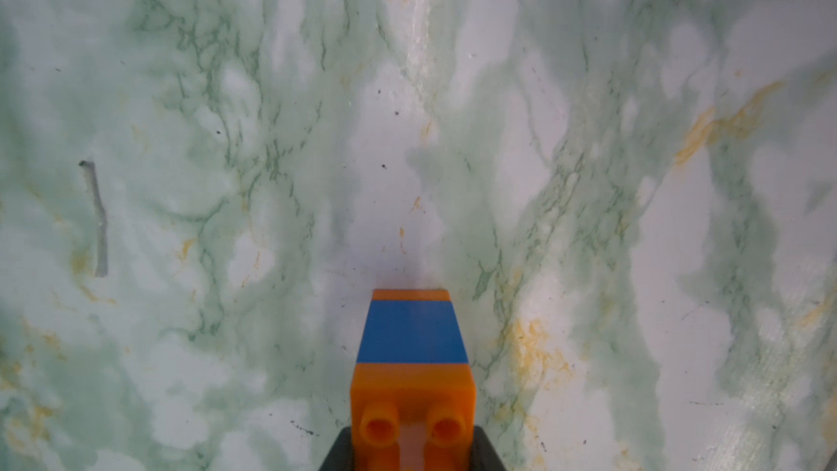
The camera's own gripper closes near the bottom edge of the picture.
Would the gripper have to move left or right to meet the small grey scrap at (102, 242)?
left

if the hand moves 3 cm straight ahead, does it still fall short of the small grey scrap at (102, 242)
Yes

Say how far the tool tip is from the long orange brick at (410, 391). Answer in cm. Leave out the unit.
3

